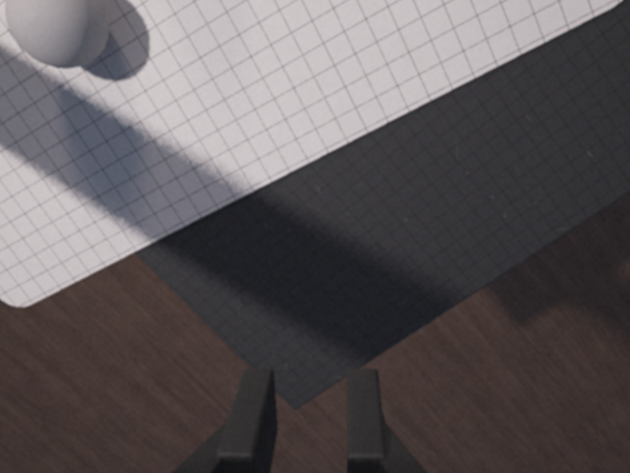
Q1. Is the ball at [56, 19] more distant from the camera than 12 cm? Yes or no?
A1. yes

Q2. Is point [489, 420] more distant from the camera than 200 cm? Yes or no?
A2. no

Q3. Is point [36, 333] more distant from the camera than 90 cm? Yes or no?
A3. yes

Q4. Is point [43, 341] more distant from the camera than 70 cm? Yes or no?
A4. yes

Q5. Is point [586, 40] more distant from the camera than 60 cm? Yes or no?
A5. no

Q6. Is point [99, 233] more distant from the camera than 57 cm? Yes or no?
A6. no

